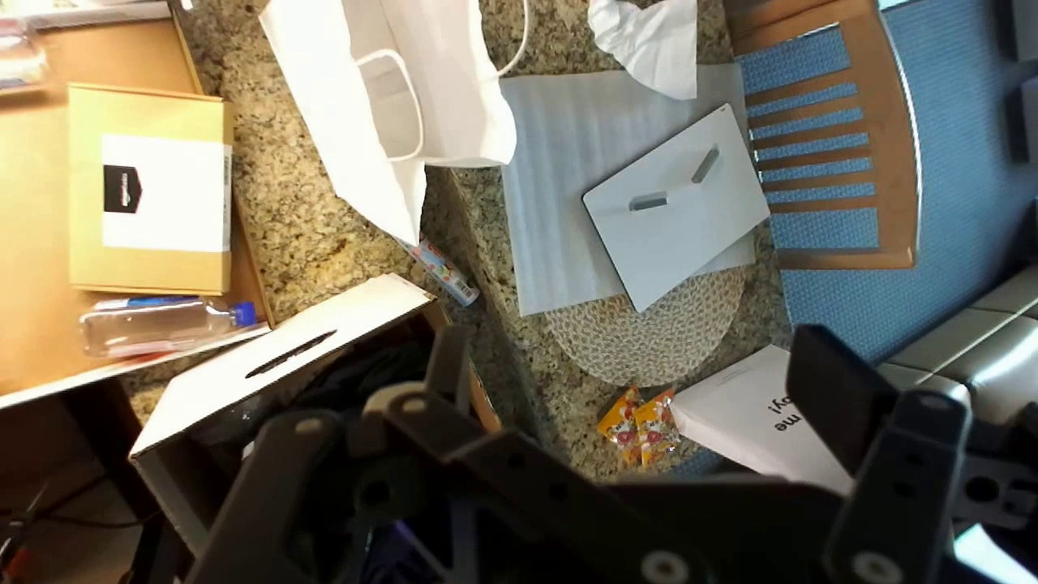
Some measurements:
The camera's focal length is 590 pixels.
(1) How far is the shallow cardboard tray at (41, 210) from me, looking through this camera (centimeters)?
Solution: 68.6 cm
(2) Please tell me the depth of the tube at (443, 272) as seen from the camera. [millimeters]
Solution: 869 mm
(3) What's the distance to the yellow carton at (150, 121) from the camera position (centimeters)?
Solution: 68.9 cm
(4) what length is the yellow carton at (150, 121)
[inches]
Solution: 9.3 in
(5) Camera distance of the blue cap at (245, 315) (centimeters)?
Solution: 75.1 cm
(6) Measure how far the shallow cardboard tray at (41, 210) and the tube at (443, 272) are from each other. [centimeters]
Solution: 47.9 cm
